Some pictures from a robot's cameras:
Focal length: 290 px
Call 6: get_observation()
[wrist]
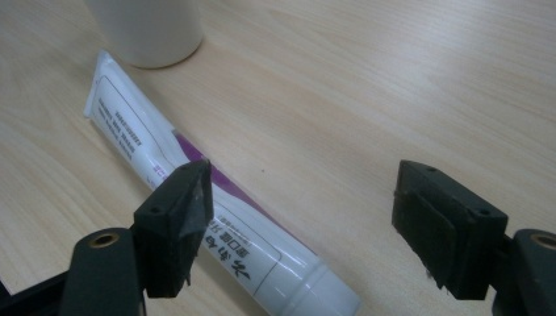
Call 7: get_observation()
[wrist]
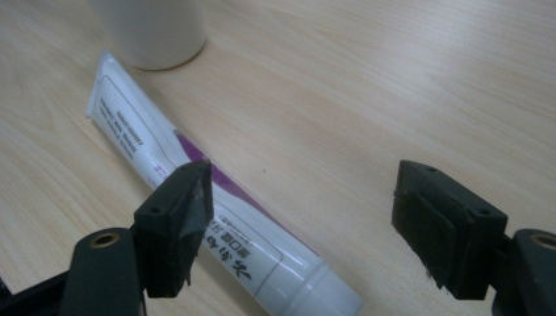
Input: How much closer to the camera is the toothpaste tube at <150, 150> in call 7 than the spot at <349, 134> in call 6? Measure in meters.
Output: 0.043
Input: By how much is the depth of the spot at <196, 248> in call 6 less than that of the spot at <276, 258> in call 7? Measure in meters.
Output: 0.024
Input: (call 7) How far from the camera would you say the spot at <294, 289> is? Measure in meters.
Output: 0.102
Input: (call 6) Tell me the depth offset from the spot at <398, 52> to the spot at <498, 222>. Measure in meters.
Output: -0.158
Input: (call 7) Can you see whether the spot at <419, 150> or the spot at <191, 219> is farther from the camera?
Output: spot at <419, 150>
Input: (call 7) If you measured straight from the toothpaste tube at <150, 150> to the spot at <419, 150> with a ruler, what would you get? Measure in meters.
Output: 0.148
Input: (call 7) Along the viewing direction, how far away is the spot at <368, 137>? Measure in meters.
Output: 0.175
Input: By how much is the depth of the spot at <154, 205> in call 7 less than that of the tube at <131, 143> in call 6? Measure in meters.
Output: 0.074
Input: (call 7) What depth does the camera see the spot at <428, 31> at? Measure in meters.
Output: 0.229
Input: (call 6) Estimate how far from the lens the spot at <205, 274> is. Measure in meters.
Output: 0.136
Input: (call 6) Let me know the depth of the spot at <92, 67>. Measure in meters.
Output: 0.220
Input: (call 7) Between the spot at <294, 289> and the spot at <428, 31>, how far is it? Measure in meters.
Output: 0.227
